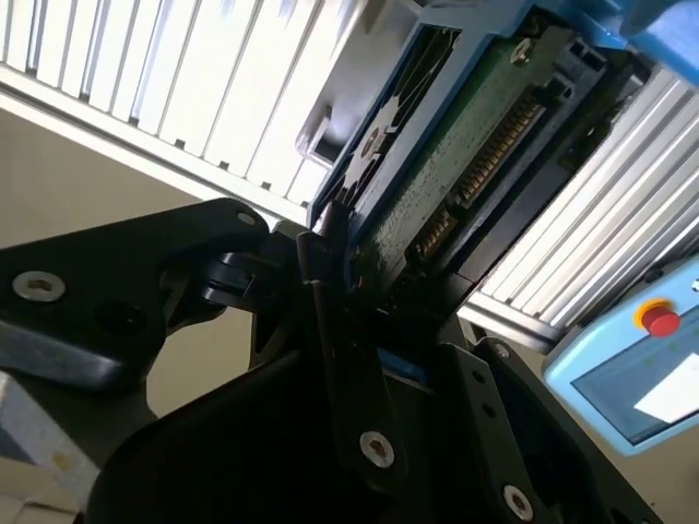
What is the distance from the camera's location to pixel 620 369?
0.455 m

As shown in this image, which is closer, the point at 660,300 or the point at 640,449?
the point at 660,300

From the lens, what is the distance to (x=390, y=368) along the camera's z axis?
0.100 meters

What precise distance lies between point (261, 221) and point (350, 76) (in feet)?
0.851

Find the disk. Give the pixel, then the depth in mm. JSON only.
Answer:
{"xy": [459, 164], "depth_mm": 97}

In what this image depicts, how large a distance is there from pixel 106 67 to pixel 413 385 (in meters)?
0.371

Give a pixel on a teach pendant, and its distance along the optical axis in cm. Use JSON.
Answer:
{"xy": [634, 361], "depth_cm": 45.1}

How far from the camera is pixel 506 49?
0.313ft

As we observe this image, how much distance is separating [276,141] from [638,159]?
0.315m

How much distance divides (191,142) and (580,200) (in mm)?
353

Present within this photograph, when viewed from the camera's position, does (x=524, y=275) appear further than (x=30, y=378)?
Yes

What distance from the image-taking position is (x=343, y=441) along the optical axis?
6.5 centimetres

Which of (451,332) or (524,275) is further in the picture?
(524,275)

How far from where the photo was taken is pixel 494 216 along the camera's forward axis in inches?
3.78

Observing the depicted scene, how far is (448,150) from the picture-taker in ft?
0.339

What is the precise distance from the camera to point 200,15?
0.324 metres

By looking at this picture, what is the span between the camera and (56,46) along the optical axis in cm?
33.7

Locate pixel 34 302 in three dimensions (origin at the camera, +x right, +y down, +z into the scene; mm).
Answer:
(-47, 6, 64)

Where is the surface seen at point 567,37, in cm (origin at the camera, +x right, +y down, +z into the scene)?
(4.2, -4.3, 8.2)
